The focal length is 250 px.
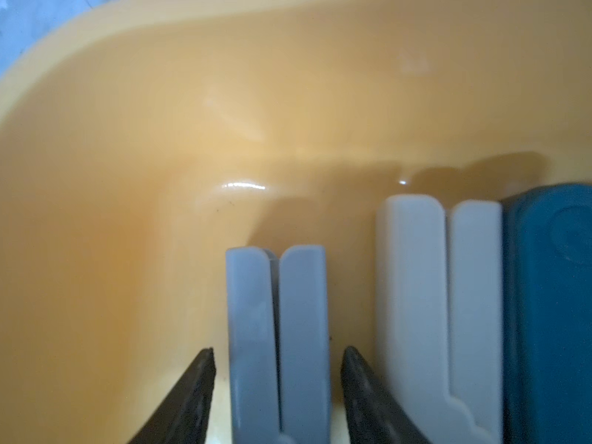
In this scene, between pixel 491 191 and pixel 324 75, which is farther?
pixel 491 191

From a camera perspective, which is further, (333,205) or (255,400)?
(333,205)

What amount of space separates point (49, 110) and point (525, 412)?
0.15 meters

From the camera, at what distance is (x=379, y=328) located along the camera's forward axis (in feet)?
0.29

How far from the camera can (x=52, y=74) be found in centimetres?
5.3

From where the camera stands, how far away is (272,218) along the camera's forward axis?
10.7 cm

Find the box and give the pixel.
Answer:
(121, 154)

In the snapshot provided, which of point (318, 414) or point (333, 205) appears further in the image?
point (333, 205)

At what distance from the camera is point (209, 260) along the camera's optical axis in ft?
0.35

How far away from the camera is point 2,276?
0.06 m

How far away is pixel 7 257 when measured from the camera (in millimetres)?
58

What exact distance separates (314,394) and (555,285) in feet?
0.25

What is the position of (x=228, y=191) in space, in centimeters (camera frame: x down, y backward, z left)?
(-1.3, -10.7, 3.0)

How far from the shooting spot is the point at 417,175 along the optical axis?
9.8 cm

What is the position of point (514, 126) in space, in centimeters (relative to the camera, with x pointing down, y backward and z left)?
(-2.7, -7.9, -6.5)

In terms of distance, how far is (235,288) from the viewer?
0.08 meters

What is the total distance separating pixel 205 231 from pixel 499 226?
106 mm

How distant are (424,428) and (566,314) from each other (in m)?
0.05
